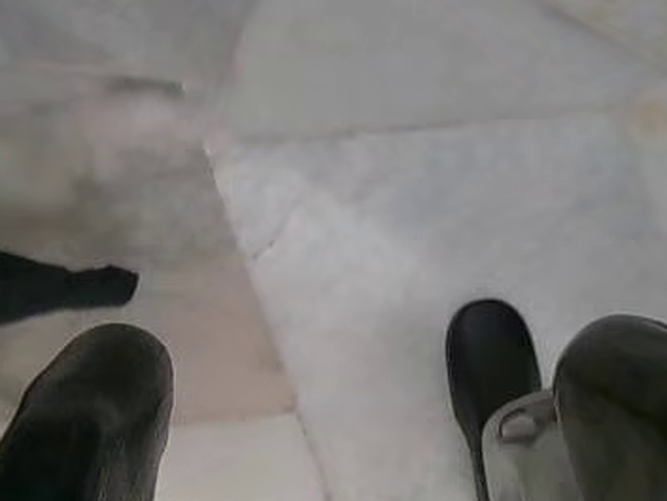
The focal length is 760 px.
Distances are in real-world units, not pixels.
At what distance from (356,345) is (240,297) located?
0.10 metres

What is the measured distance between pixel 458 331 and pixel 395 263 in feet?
0.24

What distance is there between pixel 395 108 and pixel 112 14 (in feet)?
0.82

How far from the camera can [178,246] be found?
0.63m

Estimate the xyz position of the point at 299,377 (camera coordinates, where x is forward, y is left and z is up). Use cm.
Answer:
(60.9, 2.8, -10.3)

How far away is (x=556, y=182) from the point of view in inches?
23.76

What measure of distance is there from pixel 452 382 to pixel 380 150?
193 millimetres

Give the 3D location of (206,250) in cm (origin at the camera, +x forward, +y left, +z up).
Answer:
(62.5, 10.4, -0.1)

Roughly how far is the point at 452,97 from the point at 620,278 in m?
0.19

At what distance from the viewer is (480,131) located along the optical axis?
61.1cm

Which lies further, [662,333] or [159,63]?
[159,63]

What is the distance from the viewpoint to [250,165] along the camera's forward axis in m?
0.63

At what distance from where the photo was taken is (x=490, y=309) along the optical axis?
594mm

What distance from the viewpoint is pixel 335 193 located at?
0.62m

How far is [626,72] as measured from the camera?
605 mm

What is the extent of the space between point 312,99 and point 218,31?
0.10 metres

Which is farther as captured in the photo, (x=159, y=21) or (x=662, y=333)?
(x=159, y=21)

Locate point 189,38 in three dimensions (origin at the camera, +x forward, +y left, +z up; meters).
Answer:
(0.640, 0.119, 0.173)

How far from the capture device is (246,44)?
0.63 m

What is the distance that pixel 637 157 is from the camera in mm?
600
